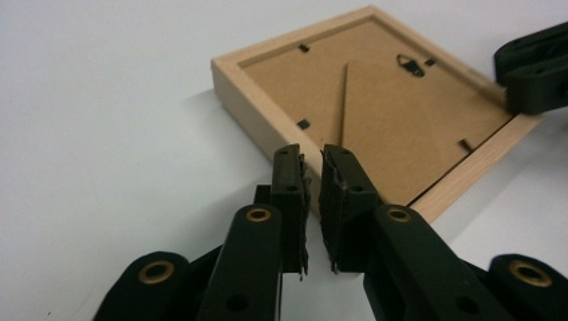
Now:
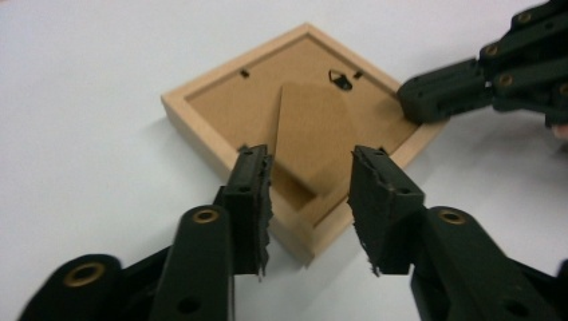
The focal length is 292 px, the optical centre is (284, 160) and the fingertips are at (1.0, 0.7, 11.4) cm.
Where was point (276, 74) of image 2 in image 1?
[339, 52]
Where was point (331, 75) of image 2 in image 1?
[400, 60]
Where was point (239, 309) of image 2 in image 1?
[284, 308]
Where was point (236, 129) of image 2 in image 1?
[295, 102]
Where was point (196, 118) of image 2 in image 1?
[250, 85]
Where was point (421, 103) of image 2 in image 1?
[536, 82]
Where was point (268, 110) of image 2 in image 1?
[331, 88]
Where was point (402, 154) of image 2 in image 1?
[490, 149]
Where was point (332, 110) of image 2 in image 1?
[403, 96]
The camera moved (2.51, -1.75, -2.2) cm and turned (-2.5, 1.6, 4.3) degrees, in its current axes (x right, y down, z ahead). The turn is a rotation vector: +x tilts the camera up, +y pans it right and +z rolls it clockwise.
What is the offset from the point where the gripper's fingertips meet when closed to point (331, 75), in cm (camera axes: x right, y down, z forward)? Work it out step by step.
Same point in image 1: (400, 60)
Lens distortion: small
With the camera's turn undone = (400, 60) rotated by (2.5, -1.6, -4.3) degrees = (384, 38)
Parallax in x = 384 − 331 = 53 px
Pixels from centre = 384 − 284 = 100 px
Depth = (focal length × move right − pixels from centre × move ahead) / parallax = (292 × 2.51 − 100 × (-2.2)) / 53 = (732.92 − (-220)) / 53 = 952.92 / 53 = 18.0 cm
Right of the camera = (x − centre x) × depth / focal length = (331 − 284) × 18.0 / 292 = 2.9 cm
Down from the camera = (y − centre y) × depth / focal length = (75 − 160) × 18.0 / 292 = -5.2 cm
Offset = (right, down, depth) − fingertips = (2.9, -5.2, 18.0) − (1.0, 0.7, 11.4) = (1.9, -5.9, 6.6) cm
Is that point where the fingertips would close? no
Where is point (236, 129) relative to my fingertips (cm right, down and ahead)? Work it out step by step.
Same point in image 1: (295, 102)
Lens distortion: small
With the camera's turn undone = (295, 102) rotated by (2.5, -1.6, -4.3) degrees = (282, 88)
Parallax in x = 282 − 236 = 46 px
Pixels from centre = 282 − 284 = -2 px
Depth = (focal length × move right − pixels from centre × move ahead) / parallax = (292 × 2.51 − (-2) × (-2.2)) / 46 = (732.92 − 4.4) / 46 = 728.52 / 46 = 15.8 cm
Right of the camera = (x − centre x) × depth / focal length = (236 − 284) × 15.8 / 292 = -2.6 cm
Down from the camera = (y − centre y) × depth / focal length = (129 − 160) × 15.8 / 292 = -1.7 cm
Offset = (right, down, depth) − fingertips = (-2.6, -1.7, 15.8) − (1.0, 0.7, 11.4) = (-3.6, -2.4, 4.4) cm
Is that point where the fingertips would close? no
